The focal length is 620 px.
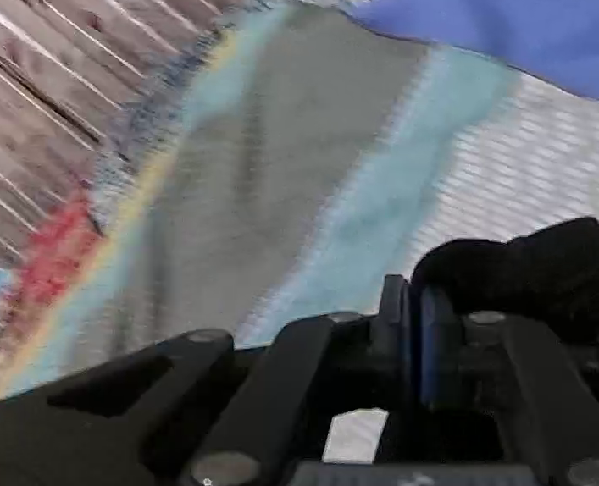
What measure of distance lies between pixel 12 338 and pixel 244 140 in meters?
0.497

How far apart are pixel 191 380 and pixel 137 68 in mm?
1195

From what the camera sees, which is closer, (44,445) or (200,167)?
(44,445)

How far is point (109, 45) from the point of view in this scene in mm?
1153

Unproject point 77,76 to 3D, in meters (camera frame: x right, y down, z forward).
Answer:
(-0.444, -0.306, 1.146)

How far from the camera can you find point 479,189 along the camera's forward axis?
40.2cm

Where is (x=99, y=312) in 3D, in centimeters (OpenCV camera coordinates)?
(-22.5, 8.2, 67.9)

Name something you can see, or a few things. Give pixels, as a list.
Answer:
- black pants [554, 265]

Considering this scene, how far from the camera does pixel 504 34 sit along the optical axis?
0.433m

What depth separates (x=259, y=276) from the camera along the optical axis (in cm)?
56.2

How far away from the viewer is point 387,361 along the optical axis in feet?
0.316

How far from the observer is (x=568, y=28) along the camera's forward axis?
38.7 centimetres

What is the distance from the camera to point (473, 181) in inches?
16.16

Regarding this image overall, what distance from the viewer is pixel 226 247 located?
607 millimetres

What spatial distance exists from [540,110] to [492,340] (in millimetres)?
337

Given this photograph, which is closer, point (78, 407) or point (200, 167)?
point (78, 407)

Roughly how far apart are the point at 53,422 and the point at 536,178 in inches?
13.77

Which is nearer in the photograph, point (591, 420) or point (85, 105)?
point (591, 420)
